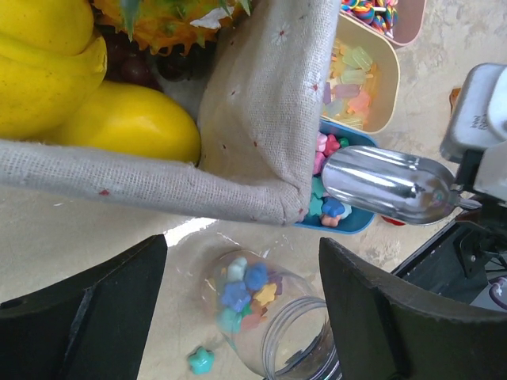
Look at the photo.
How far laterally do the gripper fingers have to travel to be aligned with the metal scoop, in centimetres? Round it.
13 centimetres right.
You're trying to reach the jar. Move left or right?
Right.
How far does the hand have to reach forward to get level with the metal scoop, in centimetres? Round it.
~9 centimetres.
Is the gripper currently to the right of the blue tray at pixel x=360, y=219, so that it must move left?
Nope.
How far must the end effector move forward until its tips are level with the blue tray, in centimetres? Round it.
~12 centimetres.
